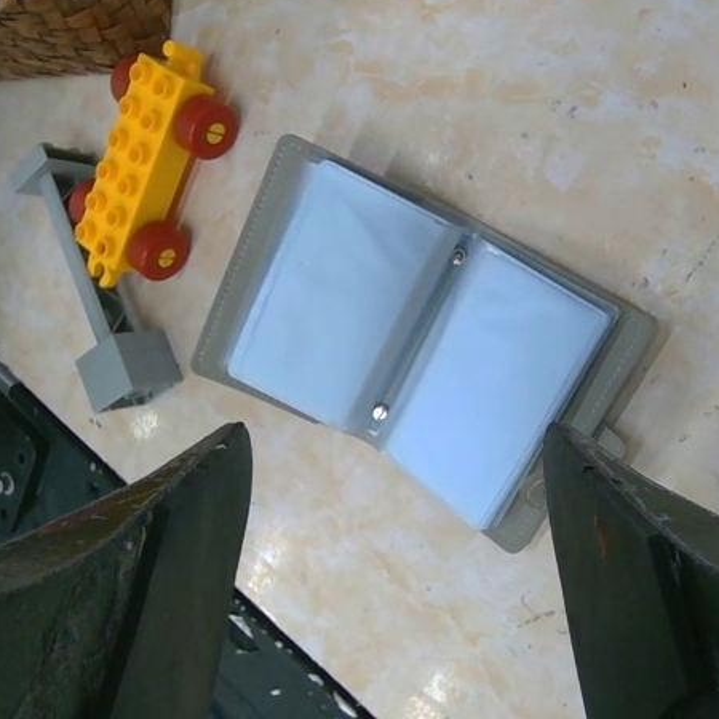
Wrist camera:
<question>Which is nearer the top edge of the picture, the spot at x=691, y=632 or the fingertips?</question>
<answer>the fingertips</answer>
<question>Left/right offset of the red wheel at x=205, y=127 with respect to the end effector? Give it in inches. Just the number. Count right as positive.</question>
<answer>-3.5</answer>
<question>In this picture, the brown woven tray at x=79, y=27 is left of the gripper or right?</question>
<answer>left</answer>
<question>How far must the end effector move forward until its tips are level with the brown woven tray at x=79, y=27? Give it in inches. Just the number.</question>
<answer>9.0</answer>
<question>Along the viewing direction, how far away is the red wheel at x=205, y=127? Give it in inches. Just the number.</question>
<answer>12.1</answer>
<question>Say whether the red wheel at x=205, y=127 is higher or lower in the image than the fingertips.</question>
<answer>higher</answer>
